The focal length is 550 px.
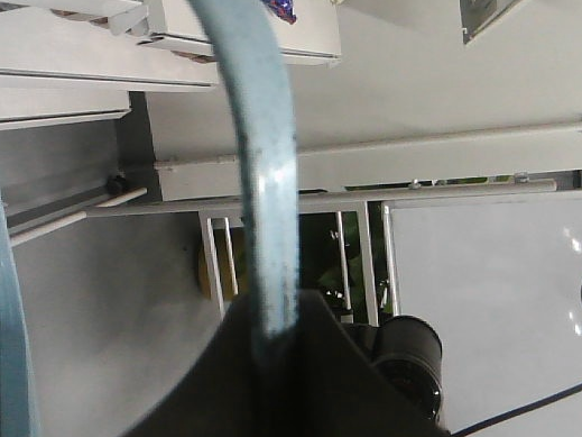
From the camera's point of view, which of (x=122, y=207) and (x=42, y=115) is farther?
(x=122, y=207)

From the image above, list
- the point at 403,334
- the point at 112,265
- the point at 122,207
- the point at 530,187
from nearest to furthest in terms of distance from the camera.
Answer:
the point at 403,334, the point at 530,187, the point at 122,207, the point at 112,265

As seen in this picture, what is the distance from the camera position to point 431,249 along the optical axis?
3.795 feet

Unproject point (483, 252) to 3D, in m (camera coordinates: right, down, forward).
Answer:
(0.387, 0.067, 1.132)

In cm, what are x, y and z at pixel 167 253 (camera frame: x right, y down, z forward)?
(-42.0, 11.8, 186.9)

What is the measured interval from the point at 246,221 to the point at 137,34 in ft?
1.292

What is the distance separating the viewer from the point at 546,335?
44.79 inches

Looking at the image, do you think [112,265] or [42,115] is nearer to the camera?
[42,115]

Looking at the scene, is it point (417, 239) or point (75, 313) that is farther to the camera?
point (75, 313)

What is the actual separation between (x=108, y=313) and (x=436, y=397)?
128.8 centimetres

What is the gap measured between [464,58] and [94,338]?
119.7 centimetres

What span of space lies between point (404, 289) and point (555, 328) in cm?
29.8

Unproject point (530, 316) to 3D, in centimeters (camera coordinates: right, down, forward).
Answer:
(47.8, 19.4, 113.7)

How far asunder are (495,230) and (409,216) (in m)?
0.166

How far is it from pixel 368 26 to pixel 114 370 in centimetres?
116.7

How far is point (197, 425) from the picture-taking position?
70 millimetres

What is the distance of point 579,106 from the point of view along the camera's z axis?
129.1 cm

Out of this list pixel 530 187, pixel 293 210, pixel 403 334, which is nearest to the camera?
pixel 293 210

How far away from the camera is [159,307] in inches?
71.61

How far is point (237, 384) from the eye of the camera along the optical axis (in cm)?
8.1

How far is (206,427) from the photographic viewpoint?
70 mm

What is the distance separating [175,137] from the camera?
159.1 cm

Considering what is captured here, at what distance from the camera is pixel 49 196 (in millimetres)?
1332
